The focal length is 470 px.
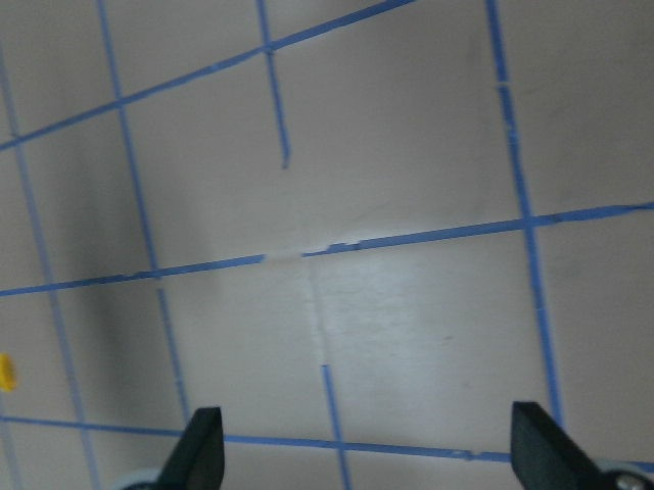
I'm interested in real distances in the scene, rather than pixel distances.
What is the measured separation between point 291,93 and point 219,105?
10.3cm

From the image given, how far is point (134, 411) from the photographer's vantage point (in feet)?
2.364

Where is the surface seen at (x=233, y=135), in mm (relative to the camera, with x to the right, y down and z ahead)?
(-122, -130, 578)

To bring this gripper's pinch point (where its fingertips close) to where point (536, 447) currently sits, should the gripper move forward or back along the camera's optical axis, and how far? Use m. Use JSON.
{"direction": "back", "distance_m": 0.033}

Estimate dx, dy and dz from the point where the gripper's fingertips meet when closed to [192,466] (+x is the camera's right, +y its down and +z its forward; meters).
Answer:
(-0.045, -0.006, -0.045)

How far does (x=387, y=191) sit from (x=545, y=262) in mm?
170

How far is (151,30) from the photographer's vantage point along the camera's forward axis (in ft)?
2.004

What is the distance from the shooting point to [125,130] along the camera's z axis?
0.653m

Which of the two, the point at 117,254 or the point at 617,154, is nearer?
the point at 617,154

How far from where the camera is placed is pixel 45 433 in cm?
82.7

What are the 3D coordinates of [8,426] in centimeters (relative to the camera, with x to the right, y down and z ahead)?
(-60.5, 34.4, 87.3)

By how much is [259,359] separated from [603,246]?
1.348 ft

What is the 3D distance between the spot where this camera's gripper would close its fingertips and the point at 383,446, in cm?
42.8

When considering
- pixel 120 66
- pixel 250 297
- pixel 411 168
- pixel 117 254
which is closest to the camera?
pixel 411 168

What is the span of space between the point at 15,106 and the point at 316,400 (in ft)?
2.154

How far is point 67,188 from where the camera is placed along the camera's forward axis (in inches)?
28.27

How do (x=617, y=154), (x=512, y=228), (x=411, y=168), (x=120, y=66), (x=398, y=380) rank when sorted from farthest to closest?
(x=120, y=66) → (x=398, y=380) → (x=411, y=168) → (x=512, y=228) → (x=617, y=154)

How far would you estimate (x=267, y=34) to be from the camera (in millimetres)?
541

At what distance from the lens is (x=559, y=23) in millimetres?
417

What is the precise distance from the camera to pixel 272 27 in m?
0.536

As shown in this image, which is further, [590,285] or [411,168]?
[411,168]

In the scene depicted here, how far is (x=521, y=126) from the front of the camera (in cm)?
44.1

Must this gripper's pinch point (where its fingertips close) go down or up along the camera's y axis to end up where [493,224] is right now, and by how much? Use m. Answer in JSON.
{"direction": "up", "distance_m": 0.077}

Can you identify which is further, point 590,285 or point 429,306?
point 429,306

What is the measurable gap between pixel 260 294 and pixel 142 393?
278 millimetres

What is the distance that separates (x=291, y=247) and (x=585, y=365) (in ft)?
1.081

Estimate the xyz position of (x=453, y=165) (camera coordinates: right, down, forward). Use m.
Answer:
(0.120, -0.076, 0.472)
